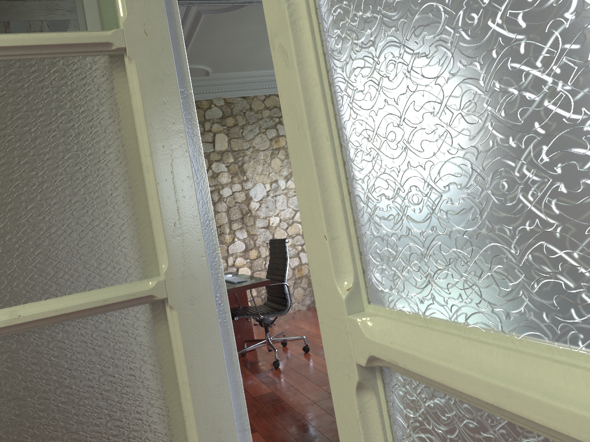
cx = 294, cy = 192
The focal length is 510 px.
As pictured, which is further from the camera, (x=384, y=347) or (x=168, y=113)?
(x=168, y=113)

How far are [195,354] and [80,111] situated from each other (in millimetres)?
452

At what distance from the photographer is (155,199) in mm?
869

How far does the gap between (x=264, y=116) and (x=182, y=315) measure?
5.77 m

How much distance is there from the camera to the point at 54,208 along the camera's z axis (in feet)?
2.70

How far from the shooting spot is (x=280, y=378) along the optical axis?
3.91 metres

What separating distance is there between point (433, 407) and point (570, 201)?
0.16 m

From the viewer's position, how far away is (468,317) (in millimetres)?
244

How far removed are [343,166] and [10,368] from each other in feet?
2.30

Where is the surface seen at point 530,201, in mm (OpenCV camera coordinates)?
(92, 4, 200)

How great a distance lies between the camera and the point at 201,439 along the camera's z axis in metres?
0.85

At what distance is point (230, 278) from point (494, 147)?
4.54 m

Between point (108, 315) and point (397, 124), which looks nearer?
point (397, 124)

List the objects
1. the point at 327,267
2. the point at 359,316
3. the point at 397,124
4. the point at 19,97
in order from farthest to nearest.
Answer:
the point at 19,97 > the point at 327,267 > the point at 359,316 > the point at 397,124

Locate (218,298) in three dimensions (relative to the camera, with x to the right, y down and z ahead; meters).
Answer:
(-0.14, 0.19, 0.90)

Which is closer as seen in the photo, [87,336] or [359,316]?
[359,316]

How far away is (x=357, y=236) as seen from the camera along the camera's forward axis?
338mm

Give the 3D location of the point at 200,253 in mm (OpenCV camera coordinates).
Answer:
(-163, 106, 882)

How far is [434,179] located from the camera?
25cm

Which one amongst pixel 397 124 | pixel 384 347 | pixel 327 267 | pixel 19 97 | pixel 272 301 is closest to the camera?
pixel 397 124

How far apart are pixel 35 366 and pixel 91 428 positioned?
5.2 inches

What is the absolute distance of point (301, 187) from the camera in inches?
14.9

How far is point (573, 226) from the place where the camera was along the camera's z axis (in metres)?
0.18
